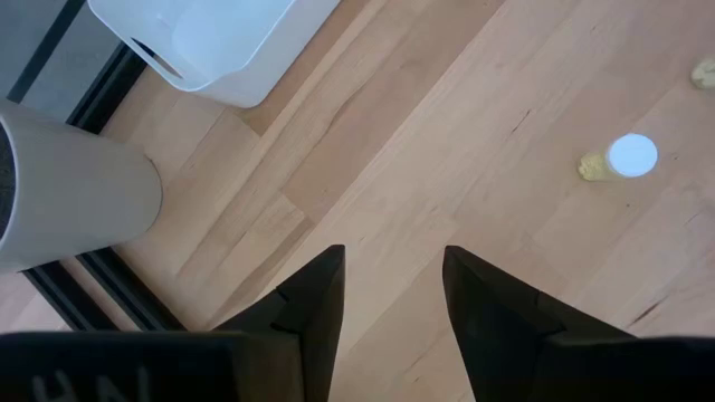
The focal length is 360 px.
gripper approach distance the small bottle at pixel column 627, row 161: 0.12 meters
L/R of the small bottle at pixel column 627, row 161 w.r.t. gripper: Right
